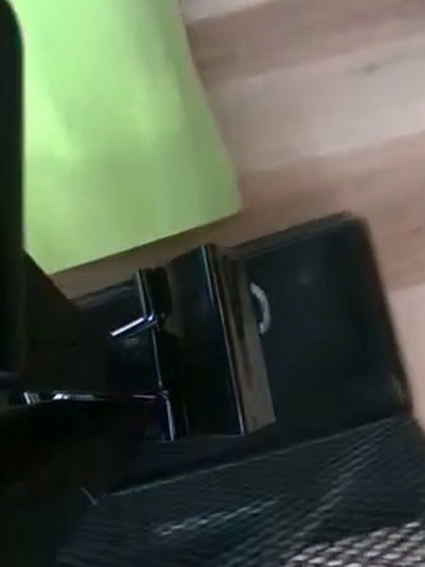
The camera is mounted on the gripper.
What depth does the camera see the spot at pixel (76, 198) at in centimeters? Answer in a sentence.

The depth is 15.8 centimeters.

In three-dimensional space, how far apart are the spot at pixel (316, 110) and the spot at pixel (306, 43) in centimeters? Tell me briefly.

About 1.8 centimeters apart.

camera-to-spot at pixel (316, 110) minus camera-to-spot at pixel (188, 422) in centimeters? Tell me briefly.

Around 5.4 centimeters, I think.

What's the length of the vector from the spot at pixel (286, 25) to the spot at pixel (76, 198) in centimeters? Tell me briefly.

roughly 7.6 centimeters

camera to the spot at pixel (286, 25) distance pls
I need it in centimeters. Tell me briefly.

Roughly 15.4 centimeters from the viewpoint.

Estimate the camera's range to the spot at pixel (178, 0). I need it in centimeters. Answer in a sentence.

Its depth is about 15.7 centimeters.

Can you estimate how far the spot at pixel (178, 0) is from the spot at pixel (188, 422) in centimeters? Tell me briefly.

Roughly 11.8 centimeters in a straight line.

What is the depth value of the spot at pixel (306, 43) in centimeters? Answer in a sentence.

I'd estimate 15.5 centimeters.

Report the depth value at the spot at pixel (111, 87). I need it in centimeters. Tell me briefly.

Close to 14.6 centimeters.

